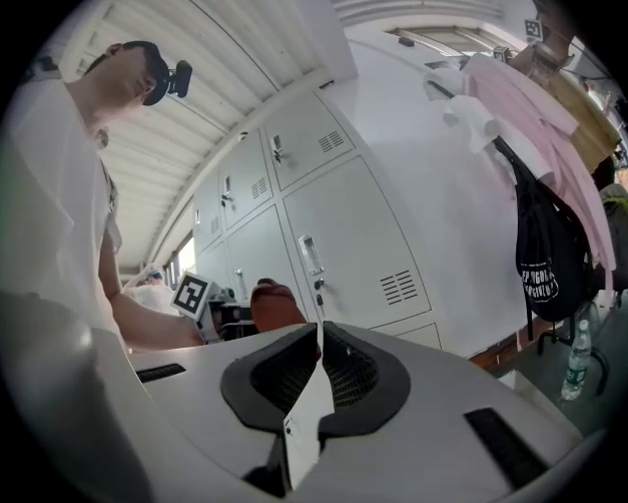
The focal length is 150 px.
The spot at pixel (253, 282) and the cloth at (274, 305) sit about 29.6 cm from each other.
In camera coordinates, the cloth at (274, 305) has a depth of 20.4 cm.
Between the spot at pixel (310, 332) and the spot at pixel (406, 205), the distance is 33.7 cm.
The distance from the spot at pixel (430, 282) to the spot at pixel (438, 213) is 53.1 cm.
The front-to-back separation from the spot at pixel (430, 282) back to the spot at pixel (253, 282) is 19.8 cm.
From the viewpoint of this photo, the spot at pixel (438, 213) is 58.9 cm away.
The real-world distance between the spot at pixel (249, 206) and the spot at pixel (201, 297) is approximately 40.4 cm.
